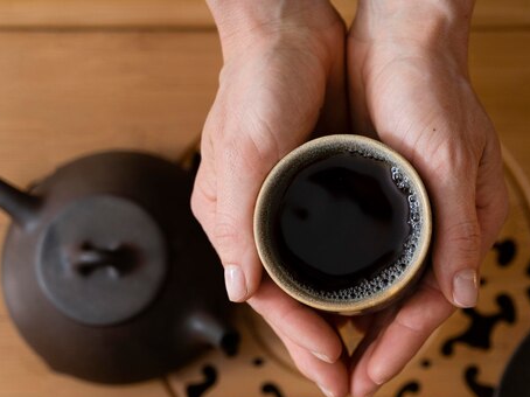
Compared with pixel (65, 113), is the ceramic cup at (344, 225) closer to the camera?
Yes.
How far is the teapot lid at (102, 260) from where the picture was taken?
About 63.9 cm.
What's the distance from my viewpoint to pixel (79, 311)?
About 65.5 cm.
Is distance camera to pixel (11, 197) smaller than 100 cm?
Yes.
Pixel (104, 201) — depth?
About 66.4 cm.
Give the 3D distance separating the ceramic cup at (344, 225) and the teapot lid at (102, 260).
About 13.7 cm.
